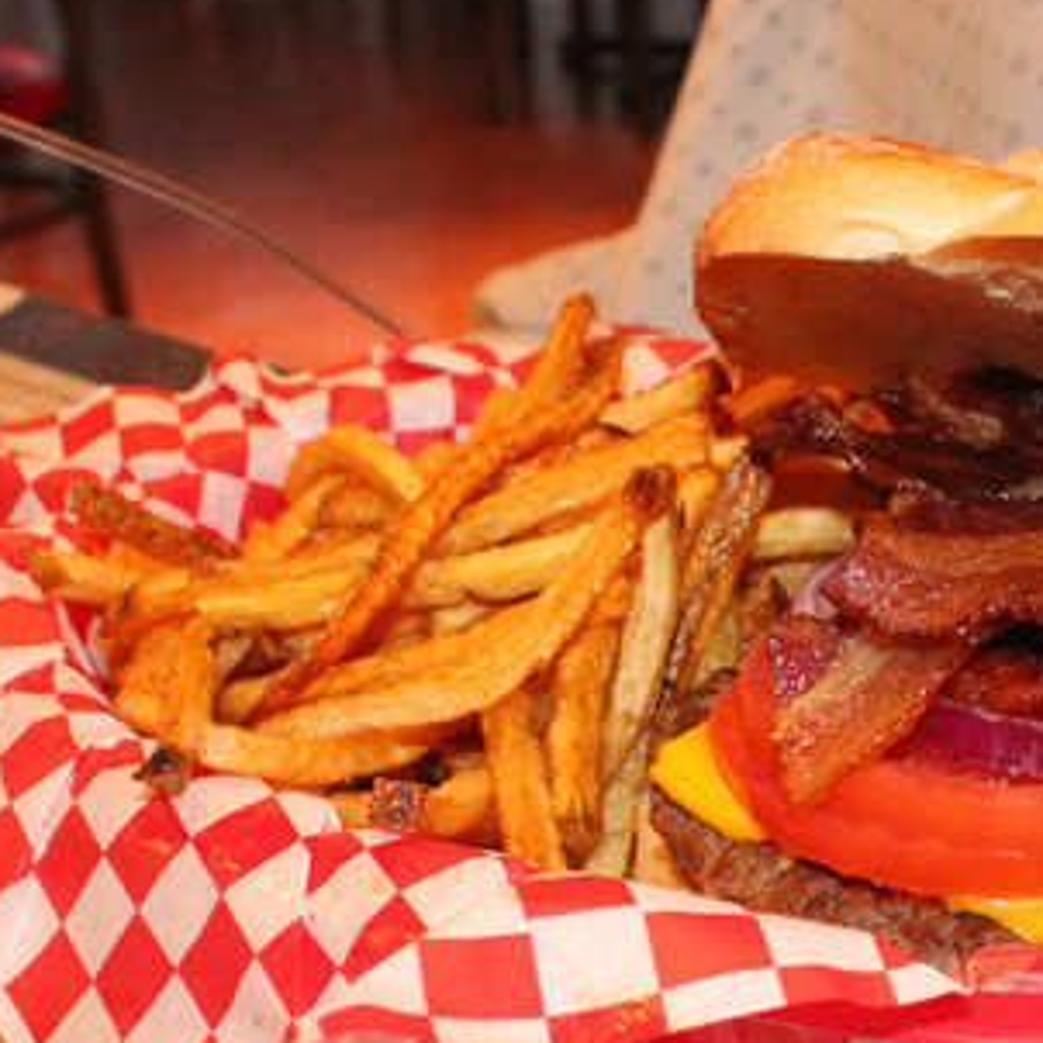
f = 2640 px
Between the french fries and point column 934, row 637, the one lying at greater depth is the french fries.
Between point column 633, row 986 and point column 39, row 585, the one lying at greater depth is point column 39, row 585.
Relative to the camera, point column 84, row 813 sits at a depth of 37.4 cm.
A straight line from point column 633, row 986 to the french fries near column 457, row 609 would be 11.4 cm long.
